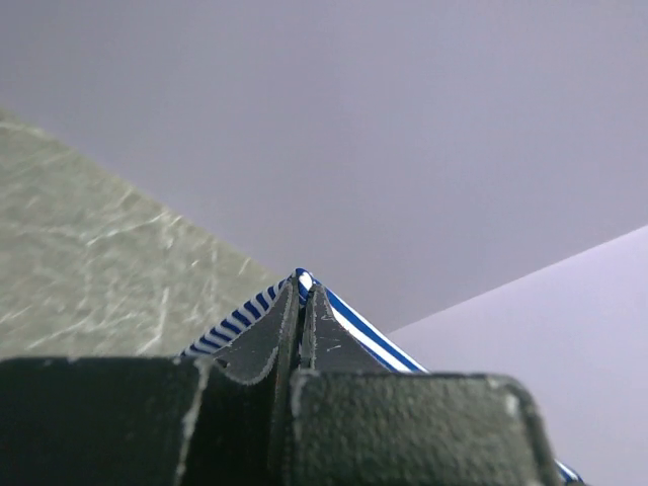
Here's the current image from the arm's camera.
* **the surface at [384, 25] camera depth:** 21.0 inches
* **greater camera distance (the surface at [524, 275], the surface at [612, 441]):** the surface at [524, 275]
* **est. distance the surface at [384, 25] to the surface at [611, 407]:** 30.8 inches
* **the surface at [473, 264]-the surface at [107, 385] closer to camera:** the surface at [107, 385]
* **the surface at [611, 407] depth value:** 28.9 inches
* **the surface at [426, 200] depth (from camera):** 30.4 inches
